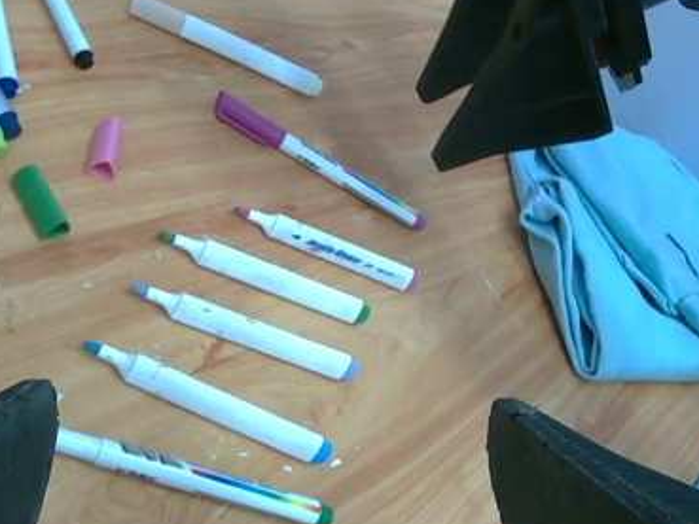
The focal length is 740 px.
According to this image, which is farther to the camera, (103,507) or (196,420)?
(196,420)

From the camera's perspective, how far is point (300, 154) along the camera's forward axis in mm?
413

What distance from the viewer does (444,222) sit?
18.82 inches

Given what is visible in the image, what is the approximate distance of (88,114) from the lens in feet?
1.122

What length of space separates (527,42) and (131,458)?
22.9 centimetres

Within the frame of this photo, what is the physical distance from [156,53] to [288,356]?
0.606 feet

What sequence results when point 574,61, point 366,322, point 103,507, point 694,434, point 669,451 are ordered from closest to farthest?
1. point 103,507
2. point 574,61
3. point 366,322
4. point 669,451
5. point 694,434

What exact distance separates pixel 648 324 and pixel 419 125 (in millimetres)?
203

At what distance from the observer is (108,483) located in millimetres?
251

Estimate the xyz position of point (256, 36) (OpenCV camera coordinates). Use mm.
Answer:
(-58, -138, 463)

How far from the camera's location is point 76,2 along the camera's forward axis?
1.245 ft

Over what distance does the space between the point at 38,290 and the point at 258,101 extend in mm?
196

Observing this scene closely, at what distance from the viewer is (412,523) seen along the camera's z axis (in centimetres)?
32.7

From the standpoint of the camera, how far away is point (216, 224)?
35.4 centimetres

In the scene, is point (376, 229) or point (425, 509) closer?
point (425, 509)

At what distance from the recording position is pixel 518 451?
0.434 ft

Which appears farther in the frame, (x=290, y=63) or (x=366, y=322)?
(x=290, y=63)

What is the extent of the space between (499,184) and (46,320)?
36.4cm

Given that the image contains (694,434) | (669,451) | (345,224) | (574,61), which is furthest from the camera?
(694,434)

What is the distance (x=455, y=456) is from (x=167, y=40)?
0.885 feet

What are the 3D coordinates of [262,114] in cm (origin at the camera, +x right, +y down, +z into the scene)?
(-5.0, -8.3, 42.4)

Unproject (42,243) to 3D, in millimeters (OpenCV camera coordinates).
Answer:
(-123, -8, 288)

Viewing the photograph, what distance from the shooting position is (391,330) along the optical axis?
0.390 meters
